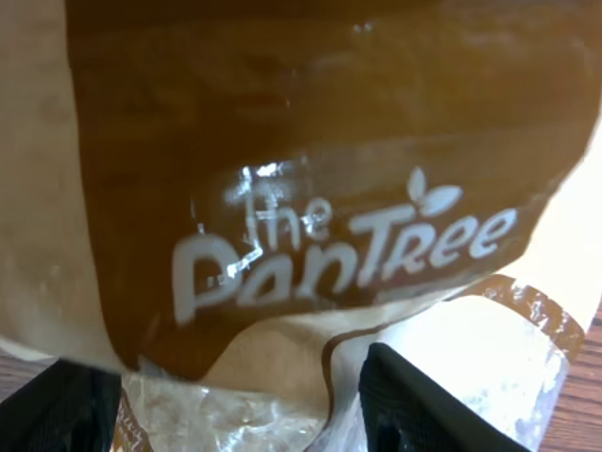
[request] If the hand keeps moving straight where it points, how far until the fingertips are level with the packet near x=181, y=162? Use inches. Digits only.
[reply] 0.3
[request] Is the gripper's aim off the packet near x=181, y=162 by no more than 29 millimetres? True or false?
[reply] False
